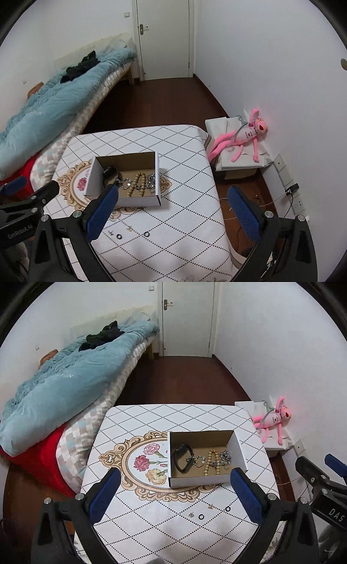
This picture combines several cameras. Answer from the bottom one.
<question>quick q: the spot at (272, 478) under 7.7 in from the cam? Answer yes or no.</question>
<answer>No.</answer>
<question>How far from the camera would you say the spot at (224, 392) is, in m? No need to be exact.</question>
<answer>1.35 m.</answer>
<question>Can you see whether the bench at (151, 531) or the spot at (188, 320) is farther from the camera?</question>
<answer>The spot at (188, 320).</answer>
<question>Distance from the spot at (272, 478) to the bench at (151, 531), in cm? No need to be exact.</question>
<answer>36 cm.</answer>
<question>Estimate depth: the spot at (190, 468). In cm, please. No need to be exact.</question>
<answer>33 cm.</answer>
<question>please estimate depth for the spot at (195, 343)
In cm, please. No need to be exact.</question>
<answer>187 cm.</answer>
